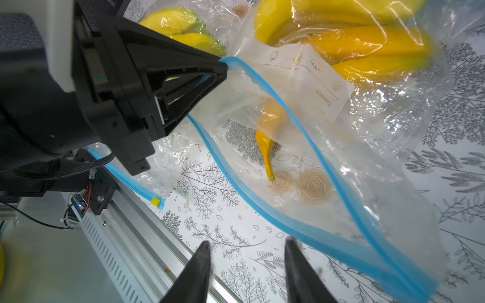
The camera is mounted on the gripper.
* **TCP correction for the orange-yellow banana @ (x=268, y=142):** 1.1 inches to the right, 0.2 inches up
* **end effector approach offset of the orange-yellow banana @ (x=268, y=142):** 5.2 inches
